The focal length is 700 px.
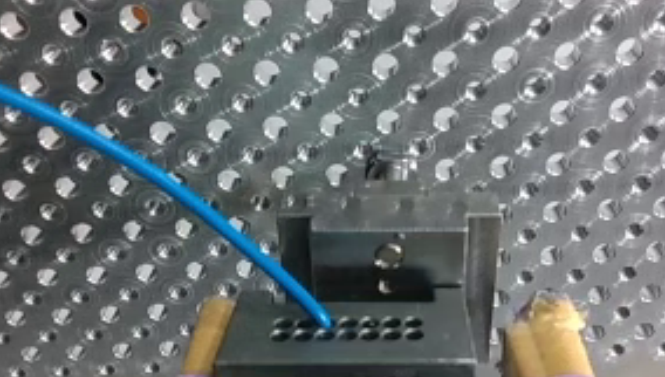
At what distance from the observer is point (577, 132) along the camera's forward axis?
24.2cm

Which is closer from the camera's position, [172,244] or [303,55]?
[303,55]

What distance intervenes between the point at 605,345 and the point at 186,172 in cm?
18.4

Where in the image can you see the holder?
[389, 240]

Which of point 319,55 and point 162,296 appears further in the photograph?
point 162,296

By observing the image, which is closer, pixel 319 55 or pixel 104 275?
pixel 319 55

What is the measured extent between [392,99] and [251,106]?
0.159ft

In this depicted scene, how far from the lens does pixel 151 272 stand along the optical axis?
0.933 feet

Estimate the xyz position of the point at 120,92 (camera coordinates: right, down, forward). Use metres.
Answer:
(-0.072, -0.032, 0.248)

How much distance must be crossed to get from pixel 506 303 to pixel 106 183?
161 mm

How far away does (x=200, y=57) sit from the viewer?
24.0 centimetres

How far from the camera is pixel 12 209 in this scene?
27.4 centimetres

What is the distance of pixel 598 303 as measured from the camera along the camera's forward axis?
0.277 metres

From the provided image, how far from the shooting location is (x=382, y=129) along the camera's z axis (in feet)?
0.812

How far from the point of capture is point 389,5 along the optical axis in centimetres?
22.6

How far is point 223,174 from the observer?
0.855 ft

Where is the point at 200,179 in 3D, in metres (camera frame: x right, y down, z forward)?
(-0.048, -0.003, 0.263)

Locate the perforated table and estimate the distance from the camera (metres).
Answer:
(640, 97), 0.235 metres

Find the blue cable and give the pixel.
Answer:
(118, 155)

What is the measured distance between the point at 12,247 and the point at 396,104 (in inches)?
6.30
